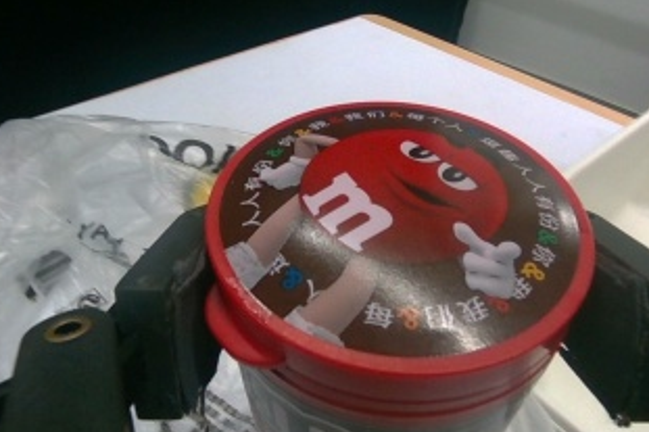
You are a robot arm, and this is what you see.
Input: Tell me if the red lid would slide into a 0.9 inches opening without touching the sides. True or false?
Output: false
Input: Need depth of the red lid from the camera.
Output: 2.3 inches
